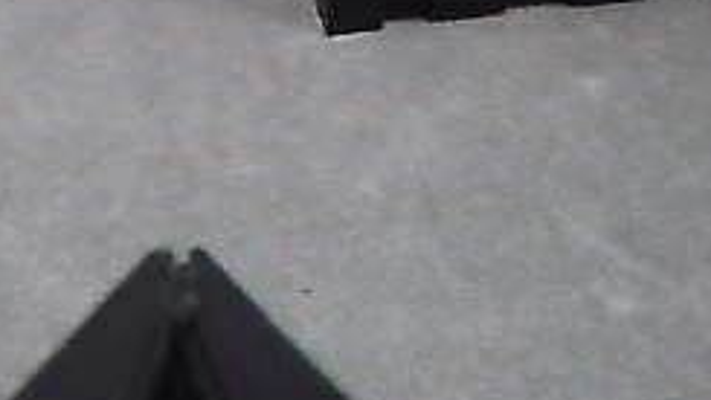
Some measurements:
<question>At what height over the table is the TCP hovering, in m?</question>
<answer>0.123 m</answer>
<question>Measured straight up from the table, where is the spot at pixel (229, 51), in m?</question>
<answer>0.000 m</answer>
